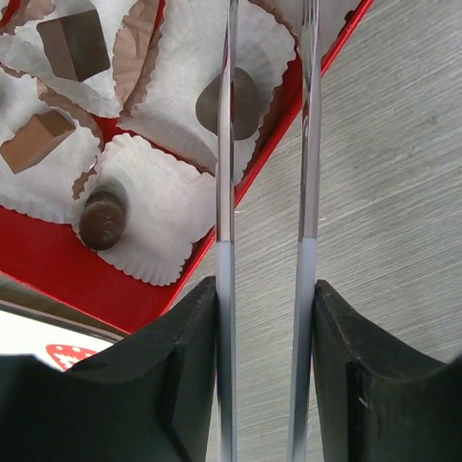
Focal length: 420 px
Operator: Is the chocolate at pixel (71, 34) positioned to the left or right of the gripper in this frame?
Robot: Left
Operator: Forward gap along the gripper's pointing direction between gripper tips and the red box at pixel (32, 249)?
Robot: Around 59 millimetres
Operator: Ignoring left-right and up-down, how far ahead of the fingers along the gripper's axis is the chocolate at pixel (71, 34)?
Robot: Around 107 millimetres
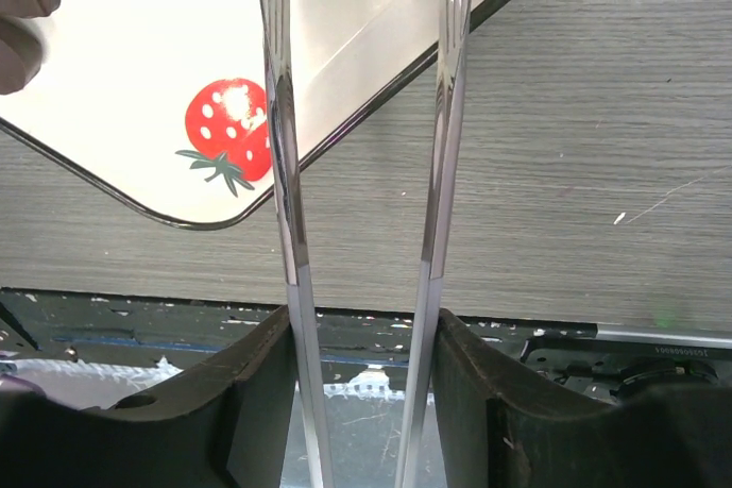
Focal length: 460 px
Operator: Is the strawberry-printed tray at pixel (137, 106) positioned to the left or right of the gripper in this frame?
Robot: Left
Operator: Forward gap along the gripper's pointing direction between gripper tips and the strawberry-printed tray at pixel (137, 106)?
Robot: Around 106 millimetres
